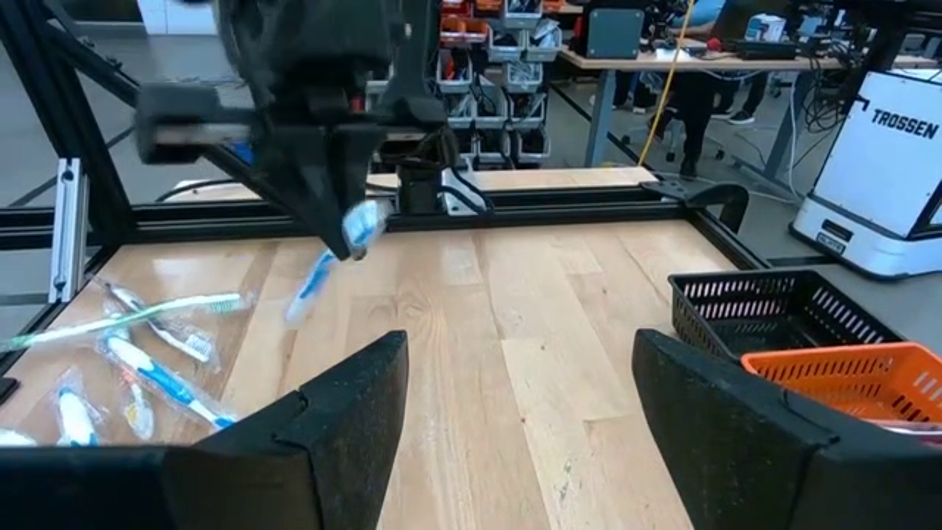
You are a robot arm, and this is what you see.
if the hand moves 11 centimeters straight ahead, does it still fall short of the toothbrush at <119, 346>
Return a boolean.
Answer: true
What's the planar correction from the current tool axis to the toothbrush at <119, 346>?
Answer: left 0.320 meters; down 0.154 meters
